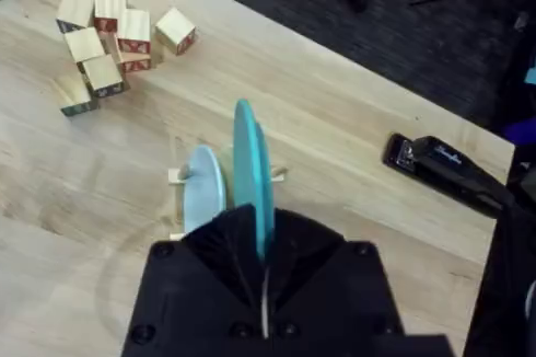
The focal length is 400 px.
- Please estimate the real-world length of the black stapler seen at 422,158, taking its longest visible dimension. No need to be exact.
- Roughly 18 cm.
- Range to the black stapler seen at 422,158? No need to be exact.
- Estimated at 46 cm.
